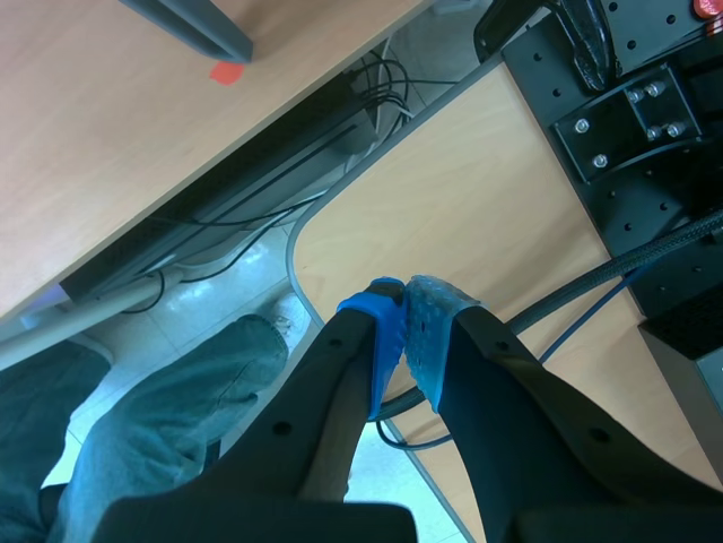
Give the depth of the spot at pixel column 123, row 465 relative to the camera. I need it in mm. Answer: 610
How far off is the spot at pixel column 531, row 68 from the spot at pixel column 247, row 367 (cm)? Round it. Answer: 78
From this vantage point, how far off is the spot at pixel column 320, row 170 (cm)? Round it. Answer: 85
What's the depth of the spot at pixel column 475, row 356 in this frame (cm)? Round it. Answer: 9
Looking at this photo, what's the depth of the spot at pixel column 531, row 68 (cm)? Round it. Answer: 34
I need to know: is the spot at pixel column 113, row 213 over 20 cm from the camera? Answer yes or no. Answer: yes
